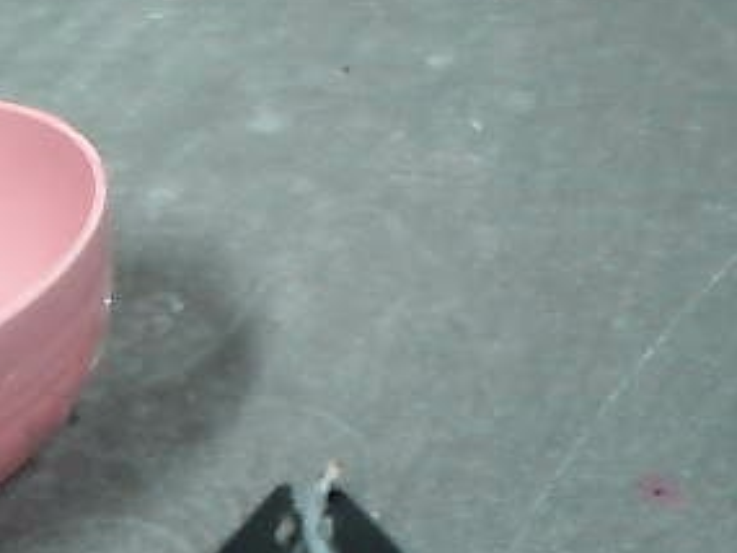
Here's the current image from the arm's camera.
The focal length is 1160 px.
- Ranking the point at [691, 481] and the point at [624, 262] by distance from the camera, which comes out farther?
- the point at [624, 262]
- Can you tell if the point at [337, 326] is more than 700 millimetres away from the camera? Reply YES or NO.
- NO
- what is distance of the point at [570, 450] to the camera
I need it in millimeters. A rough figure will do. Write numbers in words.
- three hundred five millimetres
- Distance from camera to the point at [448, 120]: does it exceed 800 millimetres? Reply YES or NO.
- NO
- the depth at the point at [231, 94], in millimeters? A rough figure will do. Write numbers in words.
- four hundred ninety-six millimetres
